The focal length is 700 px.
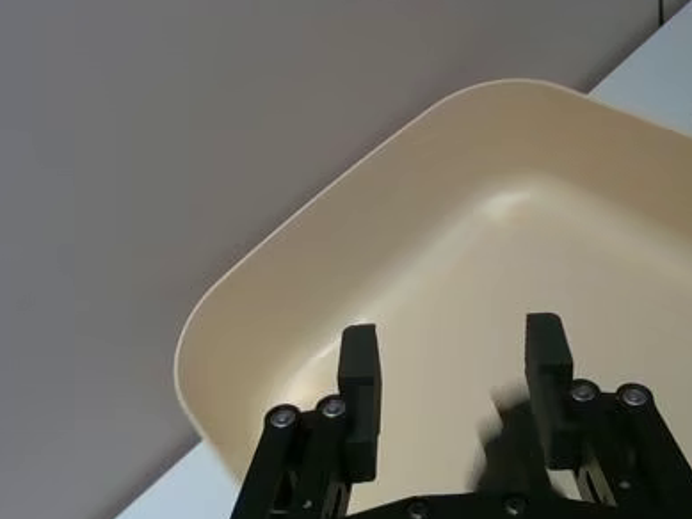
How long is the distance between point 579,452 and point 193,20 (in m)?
0.208

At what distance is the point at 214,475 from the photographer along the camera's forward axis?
35.0cm

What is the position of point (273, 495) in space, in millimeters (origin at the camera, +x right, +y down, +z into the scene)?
(-14, 46, 141)

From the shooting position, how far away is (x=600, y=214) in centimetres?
38.4

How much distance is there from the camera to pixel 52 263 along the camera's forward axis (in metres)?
0.282

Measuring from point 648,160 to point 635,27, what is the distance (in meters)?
0.204

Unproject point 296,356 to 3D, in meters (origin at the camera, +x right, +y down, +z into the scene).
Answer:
(-0.025, 0.050, 0.370)

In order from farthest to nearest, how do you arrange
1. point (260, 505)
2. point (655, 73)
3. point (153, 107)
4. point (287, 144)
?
point (655, 73)
point (287, 144)
point (153, 107)
point (260, 505)

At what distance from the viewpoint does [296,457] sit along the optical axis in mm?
152

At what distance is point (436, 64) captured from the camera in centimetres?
37.1

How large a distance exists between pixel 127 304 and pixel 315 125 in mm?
118

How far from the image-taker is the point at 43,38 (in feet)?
0.775

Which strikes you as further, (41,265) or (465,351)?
(465,351)

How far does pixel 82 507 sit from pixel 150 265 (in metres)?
0.128

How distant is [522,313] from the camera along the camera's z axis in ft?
1.195

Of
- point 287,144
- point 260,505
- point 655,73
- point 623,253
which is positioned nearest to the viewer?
point 260,505

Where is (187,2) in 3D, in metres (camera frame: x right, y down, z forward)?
(-0.059, -0.096, 0.263)

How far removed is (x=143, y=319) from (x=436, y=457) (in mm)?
148

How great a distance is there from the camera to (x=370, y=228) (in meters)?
0.365

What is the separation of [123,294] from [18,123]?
0.299 feet

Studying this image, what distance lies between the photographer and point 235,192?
0.325 m

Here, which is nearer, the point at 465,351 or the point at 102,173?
the point at 102,173

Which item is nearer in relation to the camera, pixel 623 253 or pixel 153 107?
pixel 153 107
